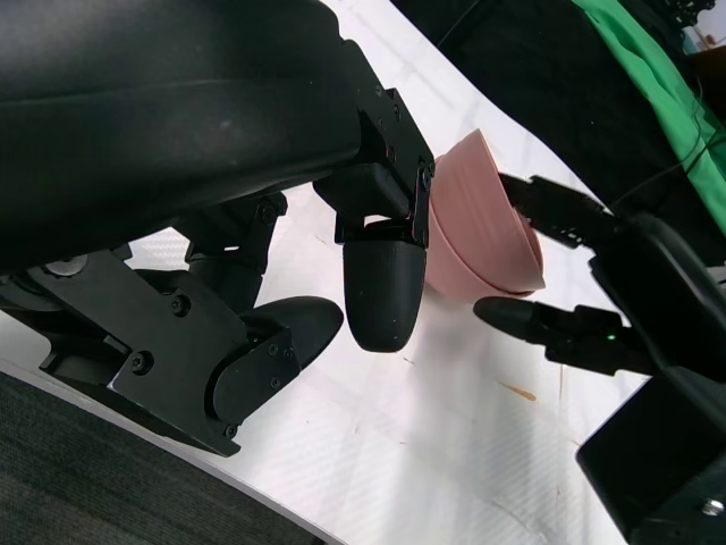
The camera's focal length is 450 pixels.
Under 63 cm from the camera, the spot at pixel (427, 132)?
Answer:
yes
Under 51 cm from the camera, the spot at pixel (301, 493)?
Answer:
yes
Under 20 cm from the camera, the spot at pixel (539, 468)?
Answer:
no
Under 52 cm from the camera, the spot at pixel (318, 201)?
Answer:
yes
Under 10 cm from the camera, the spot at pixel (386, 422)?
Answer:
no
